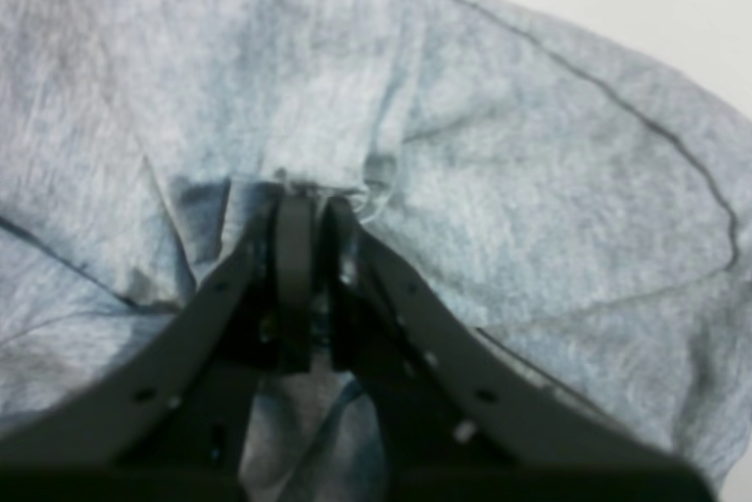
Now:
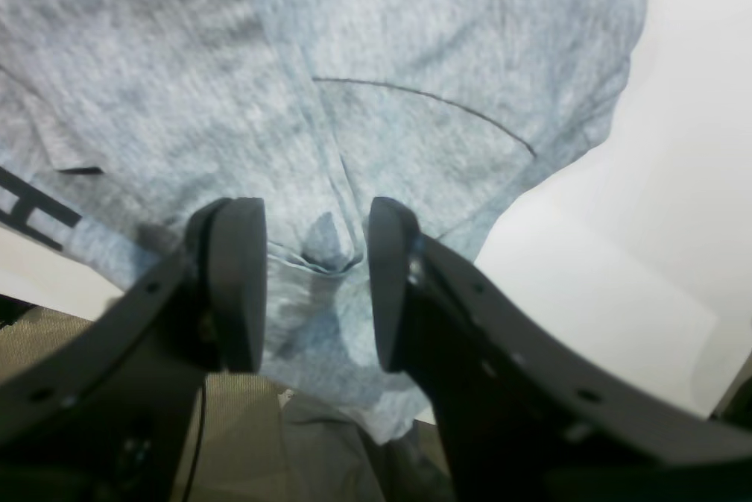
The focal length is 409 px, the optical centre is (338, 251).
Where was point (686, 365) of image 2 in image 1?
out of view
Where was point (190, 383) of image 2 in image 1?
on the gripper
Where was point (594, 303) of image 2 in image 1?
out of view
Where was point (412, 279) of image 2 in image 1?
on the gripper
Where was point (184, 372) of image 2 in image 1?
on the gripper
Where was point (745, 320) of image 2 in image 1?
out of view
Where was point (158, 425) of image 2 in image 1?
on the gripper
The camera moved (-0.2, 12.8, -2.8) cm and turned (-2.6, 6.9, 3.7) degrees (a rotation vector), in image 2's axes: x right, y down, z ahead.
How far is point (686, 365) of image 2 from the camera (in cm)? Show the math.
Same point in image 1: out of view, so can't triangulate
Depth by eye ~ 27.7 cm
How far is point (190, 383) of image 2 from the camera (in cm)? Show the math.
Same point in image 1: it moves with the camera, so can't triangulate
Depth by eye ~ 8.6 cm
